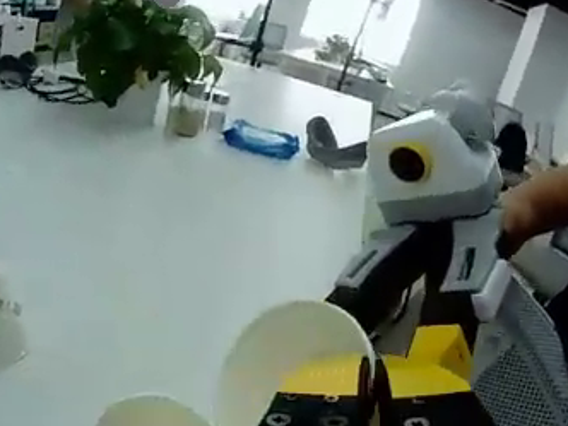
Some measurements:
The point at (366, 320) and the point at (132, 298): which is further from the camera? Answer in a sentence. The point at (132, 298) is deeper.
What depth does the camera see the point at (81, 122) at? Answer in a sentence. The point at (81, 122) sits about 72.4 cm away.
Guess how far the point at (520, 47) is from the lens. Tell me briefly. Depth: 389.0 cm.
